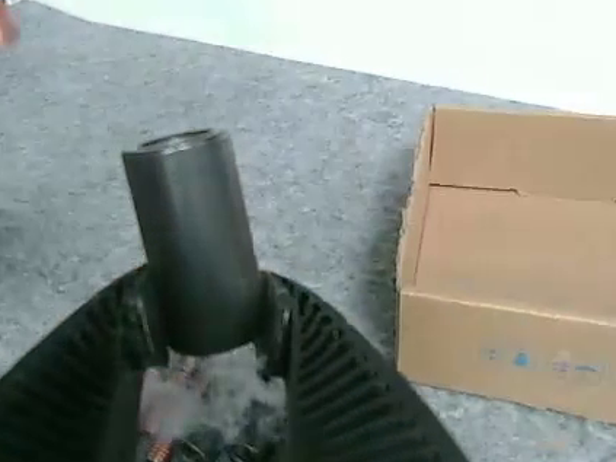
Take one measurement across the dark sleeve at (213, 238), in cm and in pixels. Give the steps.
Actual span ≈ 1.9 cm
Opposite edges: (146, 255), (251, 230)
Apparent span = sqrt((251 - 146)^2 + (255 - 230)^2) = 108 px
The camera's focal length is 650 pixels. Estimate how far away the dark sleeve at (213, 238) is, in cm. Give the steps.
Depth = focal length * actual span / apparent span = 650 * 1.9 / 108 = 11.4 cm
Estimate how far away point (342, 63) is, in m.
0.532
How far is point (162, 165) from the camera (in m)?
0.112
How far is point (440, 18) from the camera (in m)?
0.467
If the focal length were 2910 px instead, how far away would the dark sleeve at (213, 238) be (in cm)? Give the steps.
Depth = focal length * actual span / apparent span = 2910 * 1.9 / 108 = 51.2 cm
